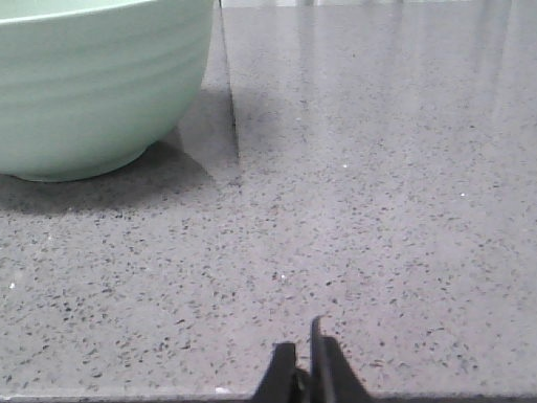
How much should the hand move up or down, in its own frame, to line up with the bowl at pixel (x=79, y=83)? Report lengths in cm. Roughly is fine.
up by 5 cm
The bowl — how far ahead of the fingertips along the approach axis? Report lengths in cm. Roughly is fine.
14 cm
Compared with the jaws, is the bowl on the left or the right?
left
